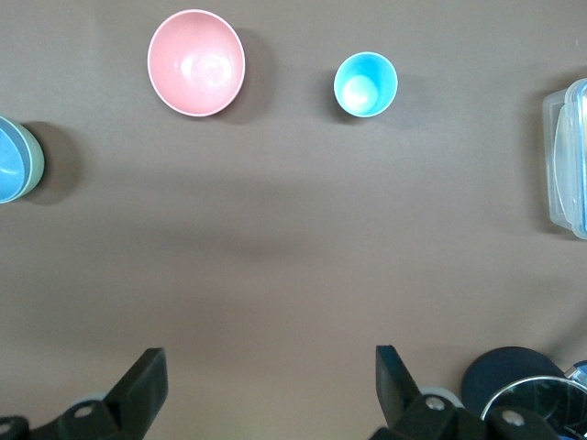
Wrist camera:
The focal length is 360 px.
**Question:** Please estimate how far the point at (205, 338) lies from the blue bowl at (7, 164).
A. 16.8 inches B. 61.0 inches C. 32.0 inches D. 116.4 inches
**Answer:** A.

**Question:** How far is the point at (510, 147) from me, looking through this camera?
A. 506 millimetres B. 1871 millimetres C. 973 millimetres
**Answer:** A.

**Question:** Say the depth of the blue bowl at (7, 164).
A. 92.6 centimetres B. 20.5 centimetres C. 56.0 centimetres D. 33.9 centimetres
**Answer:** C.

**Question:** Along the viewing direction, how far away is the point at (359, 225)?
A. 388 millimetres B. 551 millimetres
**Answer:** B.

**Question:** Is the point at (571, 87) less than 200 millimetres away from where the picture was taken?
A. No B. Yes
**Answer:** A.

